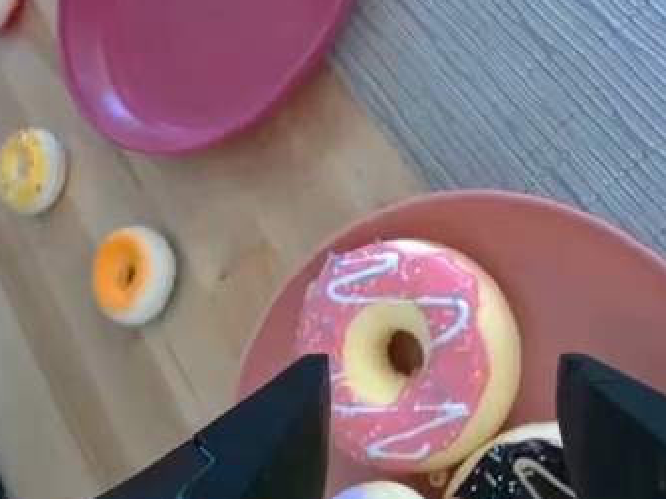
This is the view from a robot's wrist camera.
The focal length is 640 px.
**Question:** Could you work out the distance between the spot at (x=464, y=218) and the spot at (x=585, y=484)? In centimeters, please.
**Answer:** ~13.8 cm

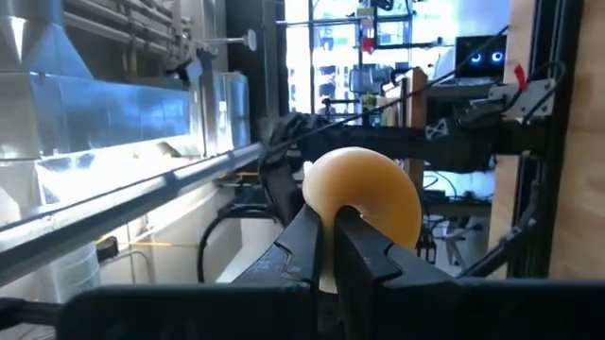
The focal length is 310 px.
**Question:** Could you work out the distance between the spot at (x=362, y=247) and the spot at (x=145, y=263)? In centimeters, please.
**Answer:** ~344.4 cm

